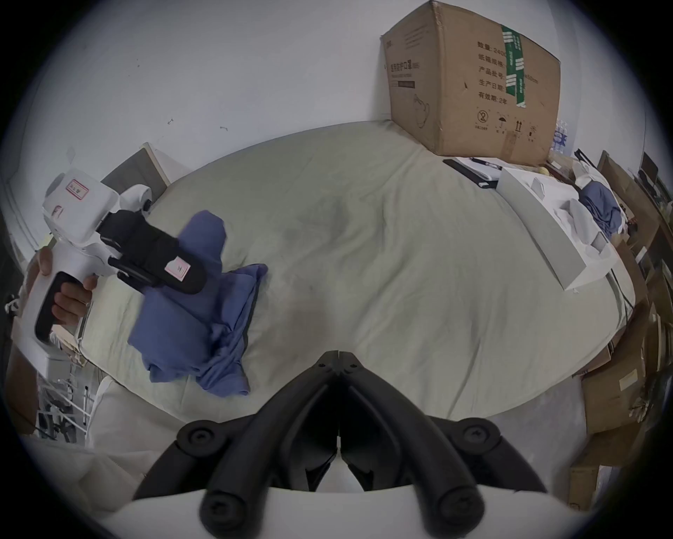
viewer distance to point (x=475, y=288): 0.219 m.
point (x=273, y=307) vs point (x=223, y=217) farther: Point (x=223, y=217).
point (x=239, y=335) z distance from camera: 0.224 m.
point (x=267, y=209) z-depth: 0.405 m.
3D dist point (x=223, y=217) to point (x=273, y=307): 0.315 m.
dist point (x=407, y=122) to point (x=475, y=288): 0.777 m.
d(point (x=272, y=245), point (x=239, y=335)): 0.163 m.
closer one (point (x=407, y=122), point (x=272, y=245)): Point (x=272, y=245).
